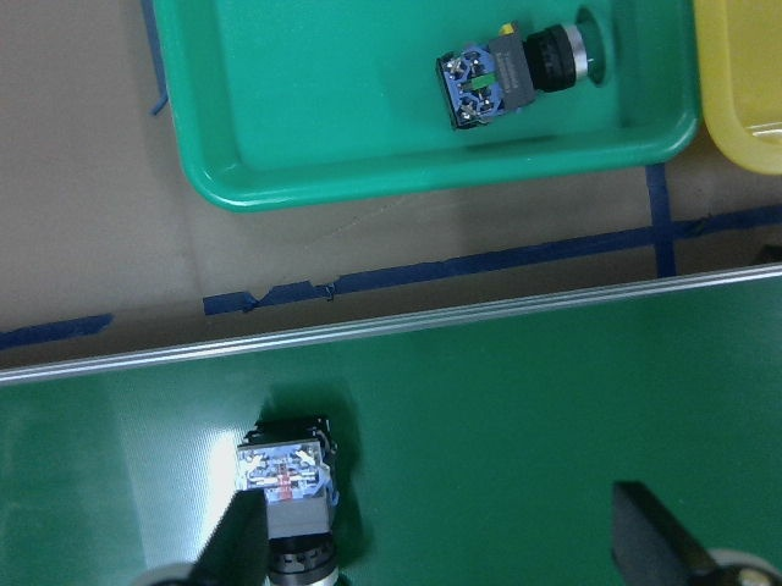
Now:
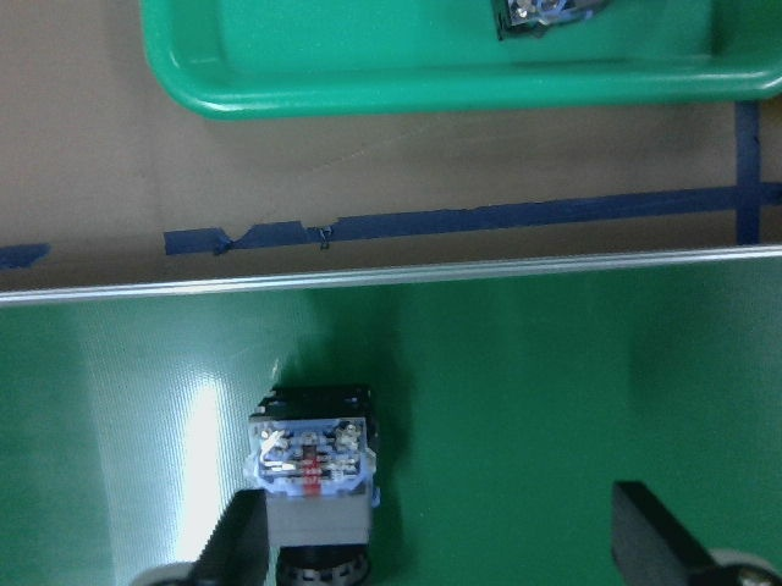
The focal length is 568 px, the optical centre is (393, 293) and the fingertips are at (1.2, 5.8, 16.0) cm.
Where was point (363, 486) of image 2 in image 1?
[322, 491]
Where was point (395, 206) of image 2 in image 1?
[383, 263]
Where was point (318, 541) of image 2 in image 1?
[293, 532]
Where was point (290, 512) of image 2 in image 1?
[271, 513]
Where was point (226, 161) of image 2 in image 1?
[248, 239]
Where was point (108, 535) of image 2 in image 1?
[141, 543]
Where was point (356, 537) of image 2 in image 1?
[320, 528]
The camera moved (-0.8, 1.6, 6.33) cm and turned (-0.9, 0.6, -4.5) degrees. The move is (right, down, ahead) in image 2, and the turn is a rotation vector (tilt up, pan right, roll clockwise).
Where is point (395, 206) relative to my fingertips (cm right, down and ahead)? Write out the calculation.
Same point in image 1: (383, 263)
Lens distortion: small
With the camera's turn undone = (383, 263) rotated by (0.9, -0.6, 4.5) degrees = (380, 253)
Parallax in y = 253 - 206 = 47 px
Pixels from centre = 253 - 293 = -40 px
Depth = (focal length * move down - pixels from centre * move ahead) / parallax = (568 * 1.6 - (-40) * 6.33) / 47 = (908.8 - (-253.2)) / 47 = 1162 / 47 = 24.7 cm
Right of the camera = (x - centre x) * depth / focal length = (395 - 393) * 24.7 / 568 = 0.1 cm
Down from the camera = (y - centre y) * depth / focal length = (206 - 293) * 24.7 / 568 = -3.8 cm
Offset = (right, down, depth) - fingertips = (0.1, -3.8, 24.7) - (1.2, 5.8, 16.0) = (-1.1, -9.6, 8.7) cm
Would closing now pinch that exact spot? no
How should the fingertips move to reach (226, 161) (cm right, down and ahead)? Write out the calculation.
Same point in image 1: (248, 239)
Lens distortion: small
With the camera's turn undone = (248, 239) rotated by (0.9, -0.6, 4.5) degrees = (246, 218)
Parallax in y = 218 - 161 = 57 px
Pixels from centre = 218 - 293 = -75 px
Depth = (focal length * move down - pixels from centre * move ahead) / parallax = (568 * 1.6 - (-75) * 6.33) / 57 = (908.8 - (-474.75)) / 57 = 1383.55 / 57 = 24.3 cm
Right of the camera = (x - centre x) * depth / focal length = (226 - 393) * 24.3 / 568 = -7.1 cm
Down from the camera = (y - centre y) * depth / focal length = (161 - 293) * 24.3 / 568 = -5.6 cm
Offset = (right, down, depth) - fingertips = (-7.1, -5.6, 24.3) - (1.2, 5.8, 16.0) = (-8.3, -11.4, 8.3) cm
Would closing now pinch that exact spot? no
